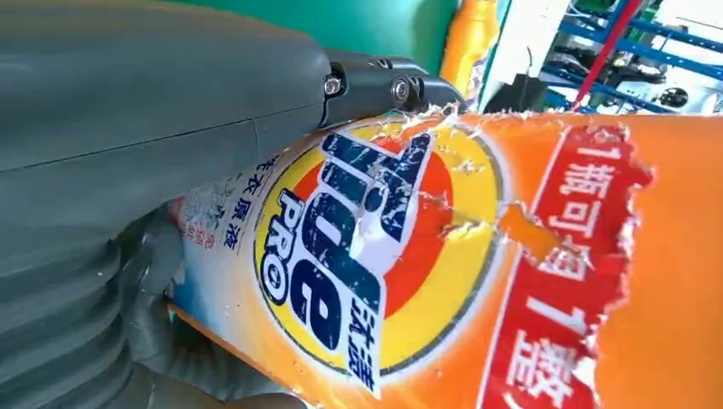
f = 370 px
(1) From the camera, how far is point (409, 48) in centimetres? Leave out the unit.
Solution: 46
